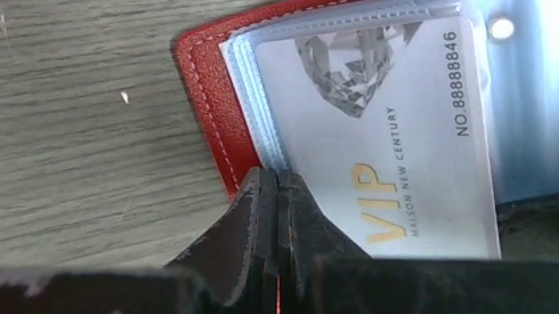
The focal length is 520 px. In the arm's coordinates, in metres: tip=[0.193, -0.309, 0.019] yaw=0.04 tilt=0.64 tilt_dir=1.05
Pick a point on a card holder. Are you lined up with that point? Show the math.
Card holder: at (209, 87)
Where the gripper would land, going straight down: (267, 176)
Gap right in the image: about -0.017 m
Gap up in the image: about 0.030 m
Image right, in the arm's axes = (cos(yaw), sin(yaw)) = (cos(0.04), sin(0.04)) = (0.999, 0.040)
Image up, in the arm's axes = (-sin(yaw), cos(yaw)) = (-0.040, 0.999)
Move = gap right * image right + gap up * image up = -0.017 * (0.999, 0.040) + 0.030 * (-0.040, 0.999) = (-0.018, 0.029) m
Goal = tip + move = (0.193, -0.309) + (-0.018, 0.029) = (0.175, -0.280) m
Length of the move = sqrt((-0.018)^2 + 0.029^2) = 0.034 m
Lined up (within 0.02 m)? 0.034 >= 0.02, so no
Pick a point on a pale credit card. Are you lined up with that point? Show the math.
Pale credit card: at (393, 133)
Where the gripper would land, going straight down: (267, 176)
Gap right in the image: about 0.024 m
Gap up in the image: about 0.020 m
Image right, in the arm's axes = (cos(yaw), sin(yaw)) = (cos(0.04), sin(0.04)) = (0.999, 0.040)
Image up, in the arm's axes = (-sin(yaw), cos(yaw)) = (-0.040, 0.999)
Move = gap right * image right + gap up * image up = 0.024 * (0.999, 0.040) + 0.020 * (-0.040, 0.999) = (0.023, 0.021) m
Goal = tip + move = (0.193, -0.309) + (0.023, 0.021) = (0.216, -0.288) m
Length of the move = sqrt(0.023^2 + 0.021^2) = 0.031 m
Lined up (within 0.02 m)? 0.031 >= 0.02, so no
